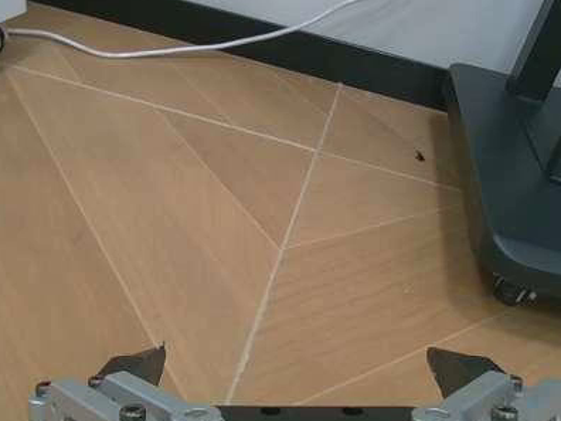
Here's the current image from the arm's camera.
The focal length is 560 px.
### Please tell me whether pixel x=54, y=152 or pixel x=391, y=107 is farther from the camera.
Pixel x=391, y=107

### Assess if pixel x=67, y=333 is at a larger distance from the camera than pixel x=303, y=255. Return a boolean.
False

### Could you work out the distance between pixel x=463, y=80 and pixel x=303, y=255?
356 mm

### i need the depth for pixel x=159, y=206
514 mm

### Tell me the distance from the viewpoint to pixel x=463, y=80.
702 mm

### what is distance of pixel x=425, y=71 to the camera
822 mm

